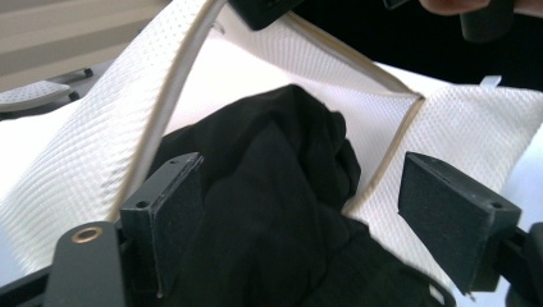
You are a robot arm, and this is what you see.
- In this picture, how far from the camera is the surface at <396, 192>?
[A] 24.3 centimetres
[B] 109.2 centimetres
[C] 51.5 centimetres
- [A]
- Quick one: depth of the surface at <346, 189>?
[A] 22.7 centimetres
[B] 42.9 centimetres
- [A]
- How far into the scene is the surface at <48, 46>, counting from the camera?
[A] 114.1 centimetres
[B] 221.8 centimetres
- [A]
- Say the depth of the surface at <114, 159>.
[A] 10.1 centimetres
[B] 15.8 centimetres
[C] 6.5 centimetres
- [A]
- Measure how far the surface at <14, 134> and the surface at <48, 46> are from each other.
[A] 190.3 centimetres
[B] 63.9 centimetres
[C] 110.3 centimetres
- [C]
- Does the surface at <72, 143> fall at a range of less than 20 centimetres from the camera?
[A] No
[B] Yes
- [B]
